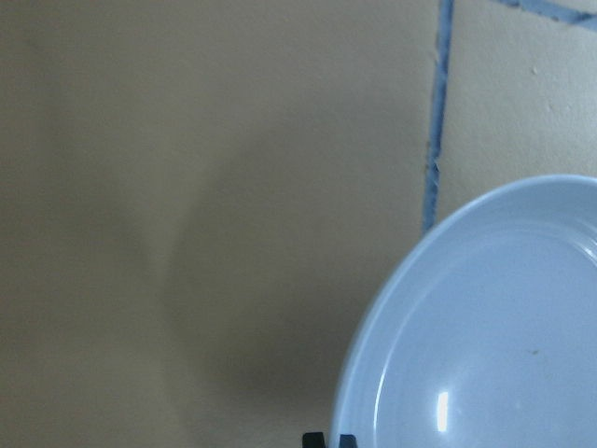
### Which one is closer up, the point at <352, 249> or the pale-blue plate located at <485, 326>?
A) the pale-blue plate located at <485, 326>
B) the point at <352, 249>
A

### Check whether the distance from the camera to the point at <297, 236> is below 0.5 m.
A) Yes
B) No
A

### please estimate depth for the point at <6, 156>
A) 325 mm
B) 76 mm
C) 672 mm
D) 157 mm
D

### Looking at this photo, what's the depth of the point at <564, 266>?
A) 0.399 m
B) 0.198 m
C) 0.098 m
B

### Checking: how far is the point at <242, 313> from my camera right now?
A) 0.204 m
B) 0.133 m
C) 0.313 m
A

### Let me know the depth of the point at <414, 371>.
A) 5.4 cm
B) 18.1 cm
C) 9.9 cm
B

